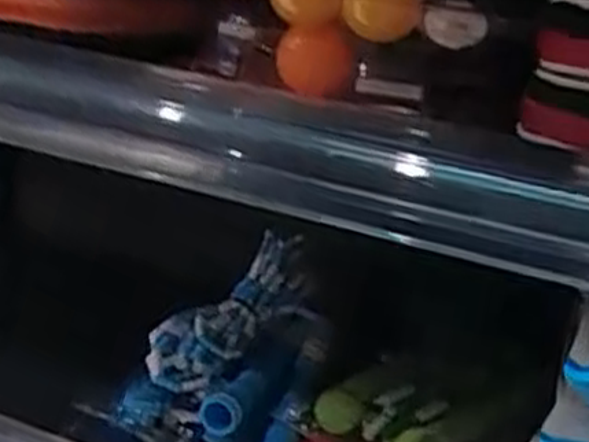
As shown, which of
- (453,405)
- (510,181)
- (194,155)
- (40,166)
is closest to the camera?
(510,181)

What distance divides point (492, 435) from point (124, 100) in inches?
11.22

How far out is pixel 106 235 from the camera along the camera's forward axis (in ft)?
3.37

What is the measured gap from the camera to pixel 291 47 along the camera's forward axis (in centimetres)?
50.0

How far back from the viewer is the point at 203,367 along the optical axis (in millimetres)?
607

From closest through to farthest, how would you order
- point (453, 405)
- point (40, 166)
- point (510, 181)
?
point (510, 181), point (453, 405), point (40, 166)

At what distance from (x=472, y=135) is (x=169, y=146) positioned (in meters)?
0.15

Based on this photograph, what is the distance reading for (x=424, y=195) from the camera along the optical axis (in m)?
0.44

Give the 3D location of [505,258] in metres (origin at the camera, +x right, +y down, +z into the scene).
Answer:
(0.091, 0.016, 0.415)

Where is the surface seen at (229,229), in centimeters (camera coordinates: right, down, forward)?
(-6.1, 0.9, 92.1)

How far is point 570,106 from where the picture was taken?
42.5 centimetres

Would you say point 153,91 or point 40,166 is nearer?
point 153,91

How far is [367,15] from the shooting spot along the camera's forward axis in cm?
46.3

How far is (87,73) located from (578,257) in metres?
0.26

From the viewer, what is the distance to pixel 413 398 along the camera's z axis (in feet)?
1.91

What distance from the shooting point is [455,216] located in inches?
17.01

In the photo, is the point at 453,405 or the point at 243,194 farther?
the point at 453,405

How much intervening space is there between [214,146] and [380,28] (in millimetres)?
98

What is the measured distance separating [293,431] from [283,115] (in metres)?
0.19

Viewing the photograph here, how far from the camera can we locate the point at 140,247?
1.01 meters

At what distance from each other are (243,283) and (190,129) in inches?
7.47

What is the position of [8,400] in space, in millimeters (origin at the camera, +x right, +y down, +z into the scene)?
(-182, 115, 626)
